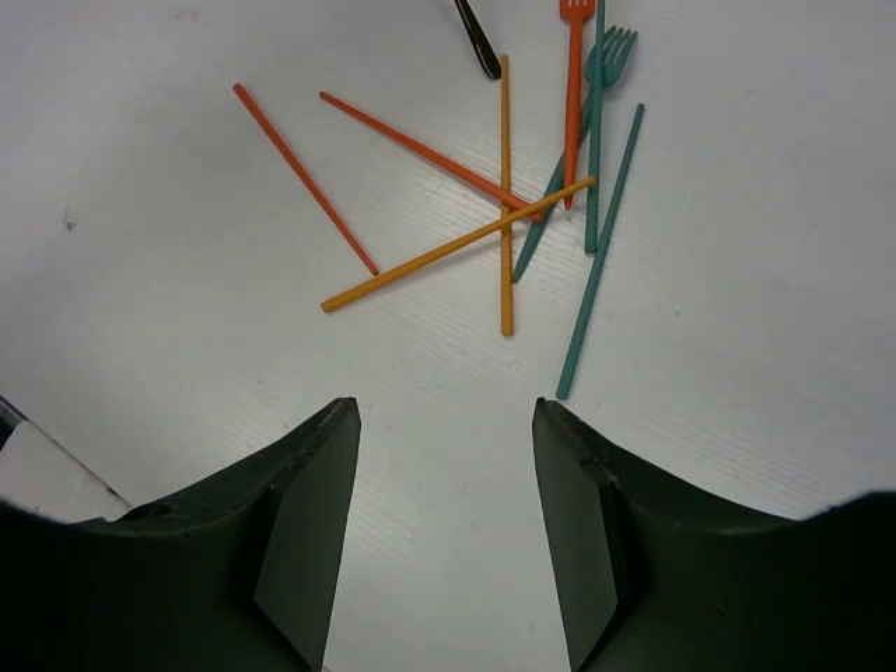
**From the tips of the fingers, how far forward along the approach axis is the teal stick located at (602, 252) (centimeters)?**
Roughly 16.9 cm

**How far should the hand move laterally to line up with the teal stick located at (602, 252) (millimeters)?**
Right by 93 mm

